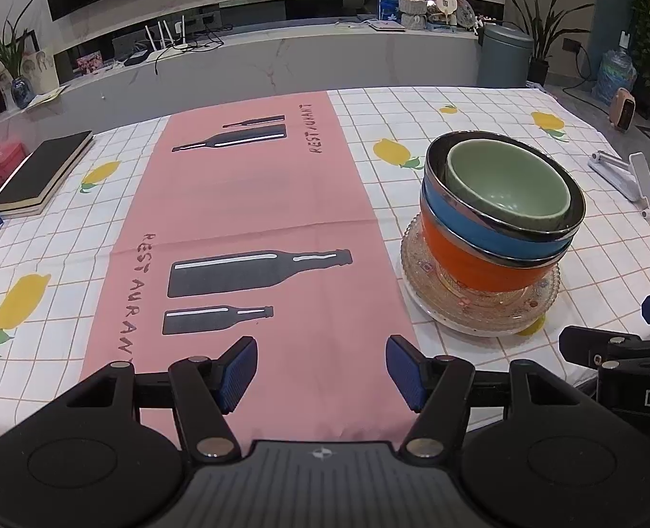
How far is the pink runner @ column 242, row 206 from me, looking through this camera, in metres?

0.387 m, roughly.

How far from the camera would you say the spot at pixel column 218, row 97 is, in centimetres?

I'd say 145.3 cm.

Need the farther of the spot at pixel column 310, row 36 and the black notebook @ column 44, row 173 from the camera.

The spot at pixel column 310, row 36 lies farther out.

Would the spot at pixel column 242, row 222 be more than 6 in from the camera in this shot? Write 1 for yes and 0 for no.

1

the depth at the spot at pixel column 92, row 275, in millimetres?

Around 328 mm.

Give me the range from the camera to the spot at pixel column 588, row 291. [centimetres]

Approximately 29.5 cm.

